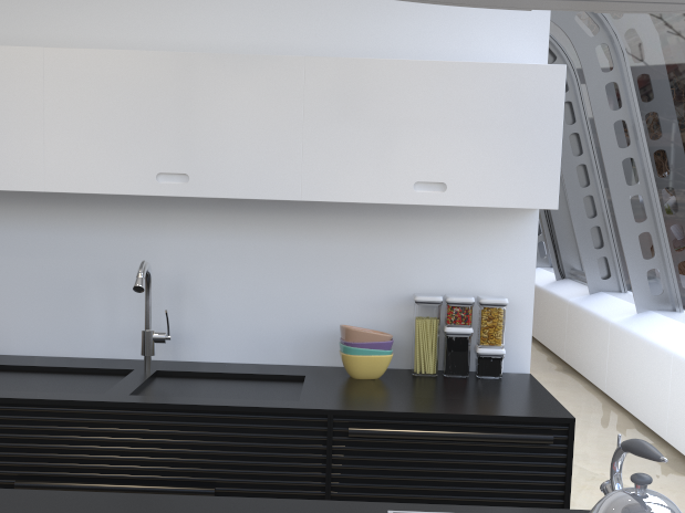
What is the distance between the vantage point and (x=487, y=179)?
357cm

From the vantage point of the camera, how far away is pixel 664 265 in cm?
768

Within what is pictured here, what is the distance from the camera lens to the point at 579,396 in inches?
310

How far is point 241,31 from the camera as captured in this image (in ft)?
12.8

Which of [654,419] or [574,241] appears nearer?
[654,419]

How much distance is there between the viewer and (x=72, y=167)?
358 cm

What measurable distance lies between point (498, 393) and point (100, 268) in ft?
5.44

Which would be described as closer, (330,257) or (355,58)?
(355,58)

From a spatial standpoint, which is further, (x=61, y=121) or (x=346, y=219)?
(x=346, y=219)

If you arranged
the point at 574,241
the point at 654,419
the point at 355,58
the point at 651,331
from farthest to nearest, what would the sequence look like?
the point at 574,241
the point at 651,331
the point at 654,419
the point at 355,58

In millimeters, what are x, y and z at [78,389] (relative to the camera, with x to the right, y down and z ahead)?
(-924, 466, 3408)

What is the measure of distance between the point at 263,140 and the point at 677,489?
128 inches

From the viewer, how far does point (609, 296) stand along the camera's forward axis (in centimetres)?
884

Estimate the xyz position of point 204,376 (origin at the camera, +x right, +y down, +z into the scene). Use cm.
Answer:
(-53, 46, 373)

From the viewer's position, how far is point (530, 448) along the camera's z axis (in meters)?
3.16

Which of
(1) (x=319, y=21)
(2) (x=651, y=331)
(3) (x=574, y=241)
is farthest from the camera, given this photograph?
(3) (x=574, y=241)

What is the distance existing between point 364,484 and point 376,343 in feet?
2.10

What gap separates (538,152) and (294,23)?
1.08 m

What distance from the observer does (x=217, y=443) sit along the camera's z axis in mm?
3162

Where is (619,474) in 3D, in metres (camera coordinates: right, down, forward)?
(0.57, 0.45, 1.99)

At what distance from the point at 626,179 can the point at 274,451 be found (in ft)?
19.2

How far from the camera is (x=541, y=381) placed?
27.8ft

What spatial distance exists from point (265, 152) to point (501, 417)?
4.17ft
